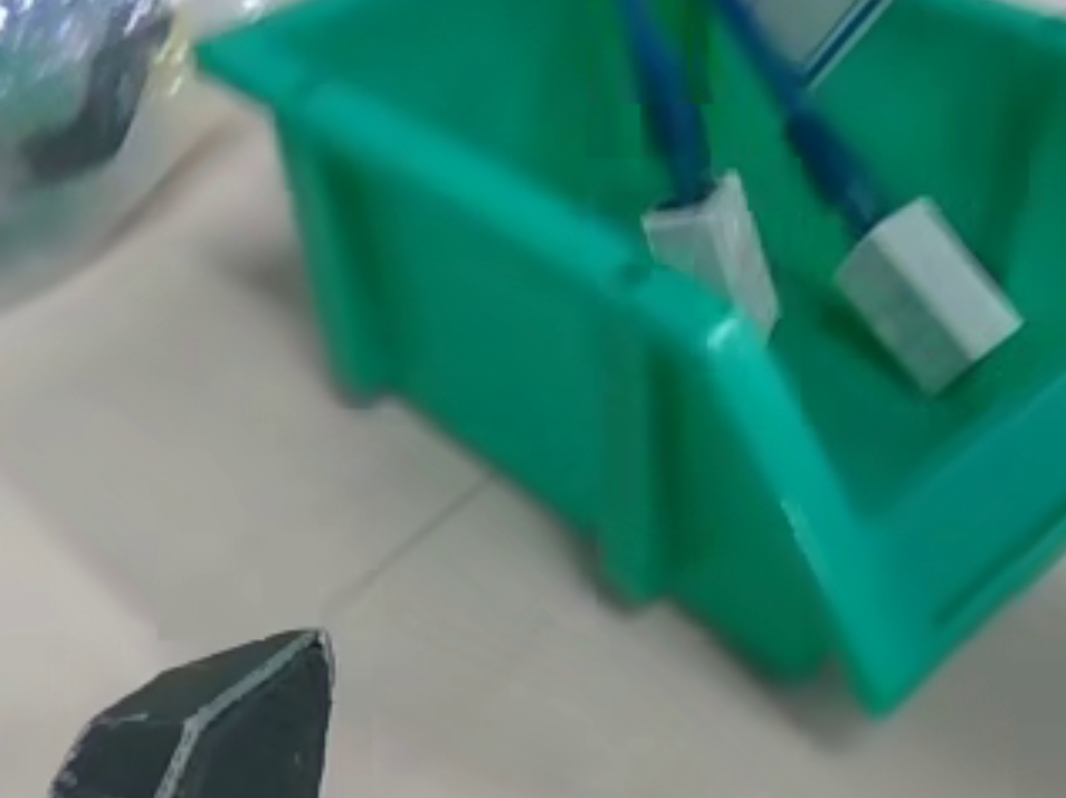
**how far away is the coupler at pixel (913, 303) from the camera in this shot
Answer in a sentence.**
It's 10.3 in away.

**What's the minimum gripper opening that fits around the coupler at pixel (913, 303)? Tell me briefly.**
The coupler at pixel (913, 303): about 0.9 in.

**How long is the coupler at pixel (913, 303) in reality? Tell me briefly.**
Maybe 1.3 in.

